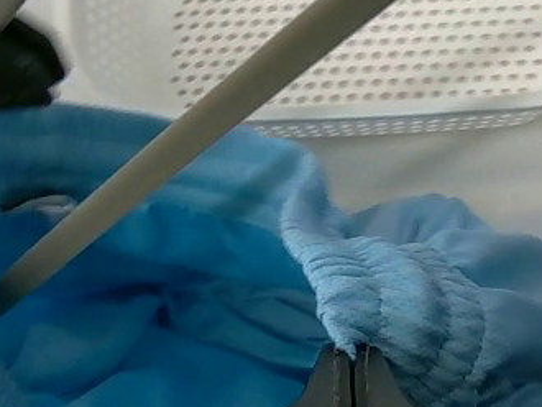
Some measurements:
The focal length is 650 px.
Q1. How far off is the surface at (391, 9) from the surface at (460, 182)? In centimetres, please.
A1. 14.1 centimeters

Q2. Please estimate how far the surface at (375, 94) lies from the surface at (66, 130). In centimetres, please.
A2. 28.1 centimeters

Q3. How far is the surface at (529, 2) to the surface at (460, 17)? In centimetres, please.
A3. 5.0 centimeters

Q4. Depth of the surface at (391, 9) from the viewer? In centimetres, please.
A4. 47.7 centimeters

Q5. Compute the depth of the surface at (468, 71) in camera coordinates. In centimetres, please.
A5. 44.9 centimeters

